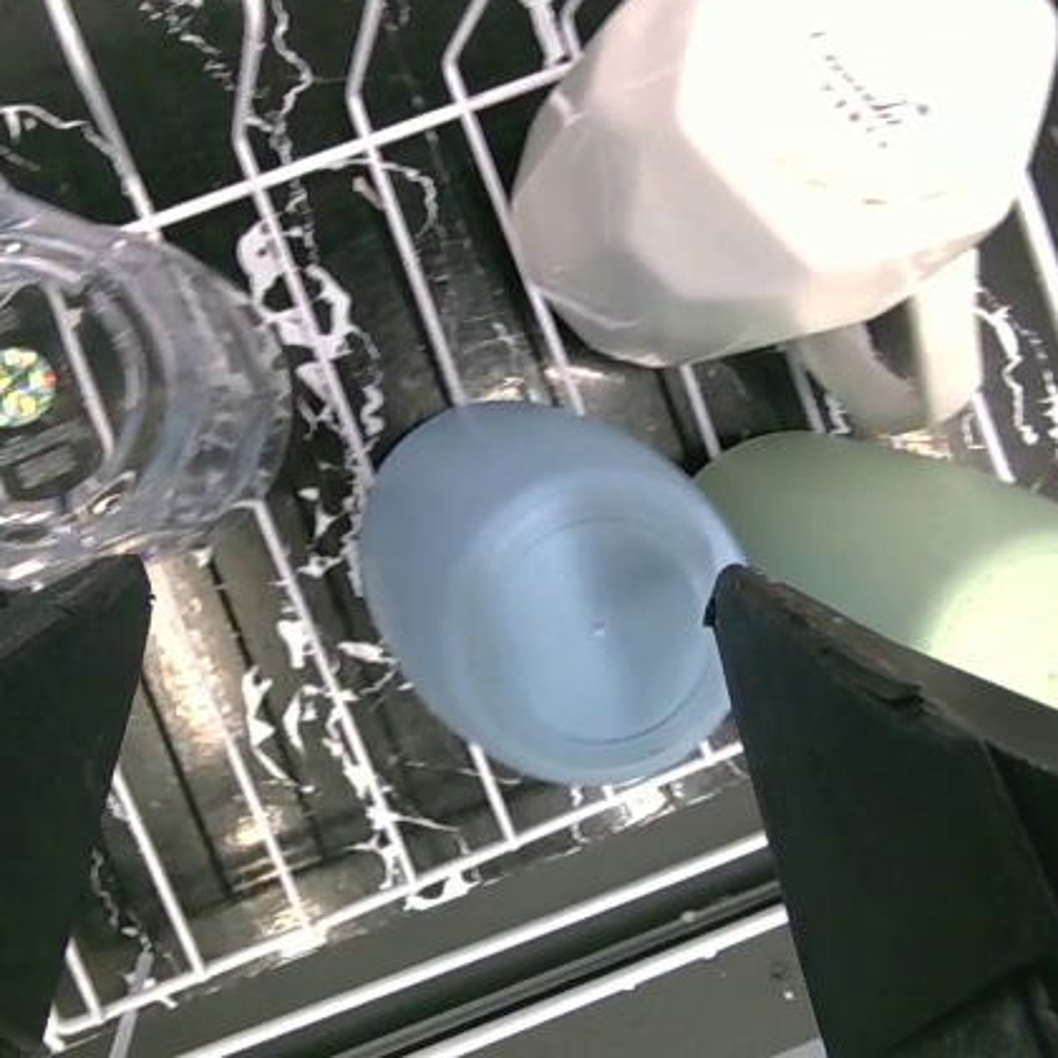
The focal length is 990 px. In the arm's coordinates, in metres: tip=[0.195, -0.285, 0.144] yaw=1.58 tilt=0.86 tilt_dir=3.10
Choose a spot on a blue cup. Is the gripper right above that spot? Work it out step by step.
Blue cup: pixel (540, 560)
Where the gripper would land: (431, 582)
Offset right in the image: about 0.017 m
Offset up in the image: about 0.004 m
Image right, in the arm's axes = (cos(yaw), sin(yaw)) = (cos(1.58), sin(1.58)) = (-0.009, 1.000)
Image up, in the arm's axes = (-sin(yaw), cos(yaw)) = (-1.000, -0.009)
Move = offset right * image right + offset up * image up = 0.017 * (-0.009, 1.000) + 0.004 * (-1.000, -0.009) = (-0.004, 0.017) m
New position = tip + move = (0.195, -0.285) + (-0.004, 0.017) = (0.191, -0.268) m
Length of the move = sqrt((-0.004)^2 + 0.017^2) = 0.017 m
Lined up (within 0.02 m)? 0.017 < 0.02, so yes
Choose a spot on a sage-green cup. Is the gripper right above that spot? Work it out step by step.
Sage-green cup: pixel (950, 560)
Where the gripper would land: (431, 582)
Offset right in the image: about 0.090 m
Offset up in the image: about 0.003 m
Image right, in the arm's axes = (cos(yaw), sin(yaw)) = (cos(1.58), sin(1.58)) = (-0.009, 1.000)
Image up, in the arm's axes = (-sin(yaw), cos(yaw)) = (-1.000, -0.009)
Move = offset right * image right + offset up * image up = 0.090 * (-0.009, 1.000) + 0.003 * (-1.000, -0.009) = (-0.004, 0.090) m
New position = tip + move = (0.195, -0.285) + (-0.004, 0.090) = (0.191, -0.195) m
Length of the move = sqrt((-0.004)^2 + 0.090^2) = 0.090 m
Lined up (within 0.02 m)? 0.090 >= 0.02, so no
